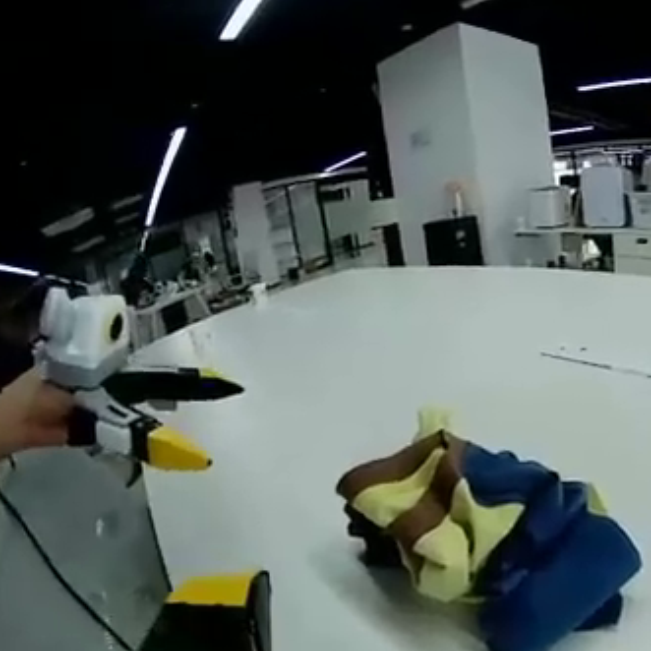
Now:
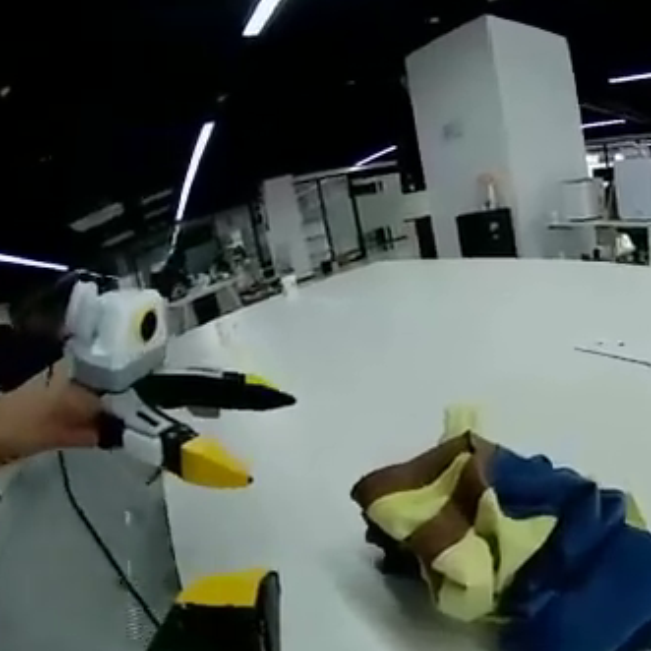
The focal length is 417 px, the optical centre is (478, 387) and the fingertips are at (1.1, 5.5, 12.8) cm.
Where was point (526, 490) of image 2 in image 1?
[495, 481]
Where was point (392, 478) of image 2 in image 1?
[374, 473]
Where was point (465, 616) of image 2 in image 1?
[443, 597]
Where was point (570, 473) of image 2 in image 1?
[536, 465]
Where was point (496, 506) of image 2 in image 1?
[469, 495]
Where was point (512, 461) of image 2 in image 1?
[482, 456]
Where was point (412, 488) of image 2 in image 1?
[392, 481]
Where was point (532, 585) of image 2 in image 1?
[505, 564]
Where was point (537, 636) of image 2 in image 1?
[511, 612]
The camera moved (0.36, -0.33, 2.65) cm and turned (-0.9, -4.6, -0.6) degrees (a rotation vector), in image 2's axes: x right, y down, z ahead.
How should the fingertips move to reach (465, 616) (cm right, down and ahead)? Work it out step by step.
Match in image 1: (443, 597)
Lens distortion: too large to triangulate
Depth ≈ 20.2 cm
Right of the camera ≈ -0.7 cm
Down from the camera ≈ 12.5 cm
From the fingertips = (right, down, depth) − fingertips = (-0.7, 12.5, 20.2) − (1.1, 5.5, 12.8) = (-1.8, 7.0, 7.4) cm
Is that point where the fingertips would close? no
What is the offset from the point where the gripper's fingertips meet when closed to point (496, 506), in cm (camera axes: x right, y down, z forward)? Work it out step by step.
Match in image 1: (469, 495)
Lens distortion: small
With the camera's turn undone = (469, 495) rotated by (0.9, 4.6, 0.6) degrees = (501, 488)
Disparity in y = 488 − 506 = -18 px
Pixels from centre = 488 − 387 = 101 px
Depth = (focal length × move down − pixels from centre × move ahead) / disparity = (417 × (-0.33) − 101 × 2.65) / (-18) = (-137.61 − 267.65) / (-18) = -405.26 / (-18) = 22.5 cm
Right of the camera ≈ 1.0 cm
Down from the camera ≈ 6.7 cm
From the fingertips = (right, down, depth) − fingertips = (1.0, 6.7, 22.5) − (1.1, 5.5, 12.8) = (-0.1, 1.2, 9.7) cm
Is that point where the fingertips would close? no
